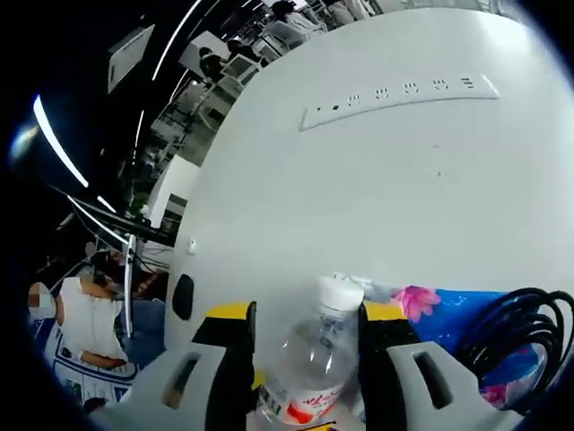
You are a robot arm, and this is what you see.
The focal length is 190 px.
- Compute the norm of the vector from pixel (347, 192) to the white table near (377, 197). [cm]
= 3.2
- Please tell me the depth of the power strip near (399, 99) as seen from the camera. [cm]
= 17.5
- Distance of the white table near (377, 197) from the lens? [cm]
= 16.1
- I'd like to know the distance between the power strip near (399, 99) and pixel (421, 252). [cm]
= 18.4
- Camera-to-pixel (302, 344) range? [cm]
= 15.4
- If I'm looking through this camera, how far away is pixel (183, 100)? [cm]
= 330.7
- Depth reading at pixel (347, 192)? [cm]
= 18.2
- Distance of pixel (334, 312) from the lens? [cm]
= 10.1
